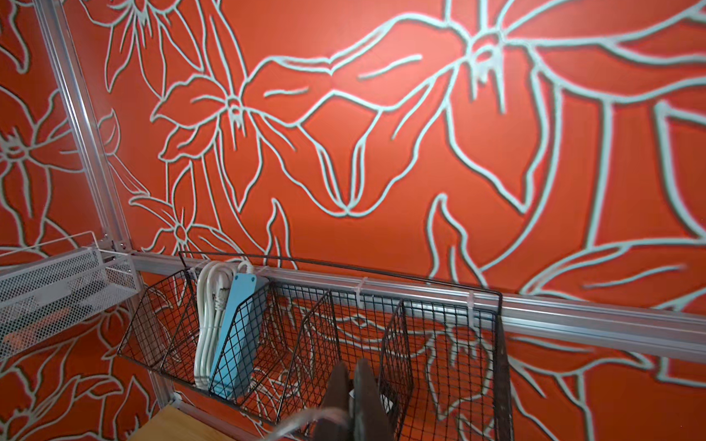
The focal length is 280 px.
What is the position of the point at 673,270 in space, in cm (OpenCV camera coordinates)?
(30.4, 4.4, 26.6)

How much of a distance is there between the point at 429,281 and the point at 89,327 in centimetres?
78.6

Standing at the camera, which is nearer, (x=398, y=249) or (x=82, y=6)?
(x=398, y=249)

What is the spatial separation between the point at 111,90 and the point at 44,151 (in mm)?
186

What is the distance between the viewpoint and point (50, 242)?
1.921ft

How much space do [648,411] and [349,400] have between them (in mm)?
420

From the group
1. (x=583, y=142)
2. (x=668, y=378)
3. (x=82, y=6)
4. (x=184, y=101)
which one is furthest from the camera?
(x=82, y=6)

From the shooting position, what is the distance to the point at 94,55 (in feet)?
1.836

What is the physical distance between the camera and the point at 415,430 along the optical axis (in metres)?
0.458

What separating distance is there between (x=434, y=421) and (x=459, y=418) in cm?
4.1

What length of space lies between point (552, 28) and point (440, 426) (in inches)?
19.55

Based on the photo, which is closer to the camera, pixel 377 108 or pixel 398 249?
pixel 377 108

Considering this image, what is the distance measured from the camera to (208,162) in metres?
0.501

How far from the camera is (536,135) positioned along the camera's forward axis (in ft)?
0.926

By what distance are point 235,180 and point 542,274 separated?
1.533ft

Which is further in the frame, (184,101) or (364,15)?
(184,101)

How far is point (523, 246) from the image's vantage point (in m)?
0.315

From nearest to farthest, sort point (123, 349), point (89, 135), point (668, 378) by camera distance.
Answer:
point (668, 378), point (89, 135), point (123, 349)

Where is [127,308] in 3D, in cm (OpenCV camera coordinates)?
(-58.0, 21.0, 71.8)

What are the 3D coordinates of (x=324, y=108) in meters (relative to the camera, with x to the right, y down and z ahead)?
(-0.039, -0.142, 0.375)

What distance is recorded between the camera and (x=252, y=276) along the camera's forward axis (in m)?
0.433

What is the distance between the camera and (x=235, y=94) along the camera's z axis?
0.433m

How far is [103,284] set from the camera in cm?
54.4
